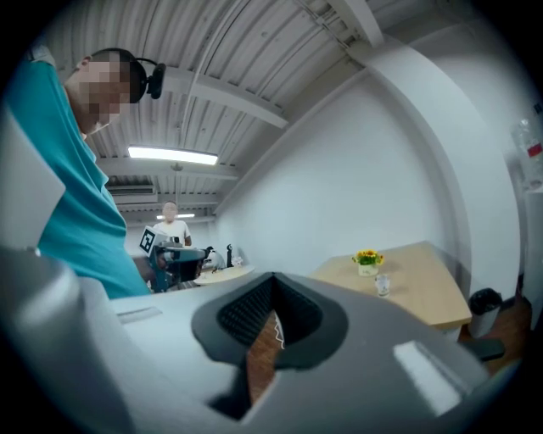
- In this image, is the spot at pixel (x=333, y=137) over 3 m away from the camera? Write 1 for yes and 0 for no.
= 0
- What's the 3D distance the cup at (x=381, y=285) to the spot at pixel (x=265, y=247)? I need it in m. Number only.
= 2.04
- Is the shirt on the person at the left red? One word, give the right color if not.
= Teal
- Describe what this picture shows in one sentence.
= A fisheye view over a dark gripper in a white-walled room, with a person leaning in at the left, another person in the background, and a wooden table with yellow flowers on the right.
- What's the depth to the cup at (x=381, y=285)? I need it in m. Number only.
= 0.42
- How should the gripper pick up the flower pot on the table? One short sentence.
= Grip the pot by its sides, keep it upright and avoid crushing the flowers.
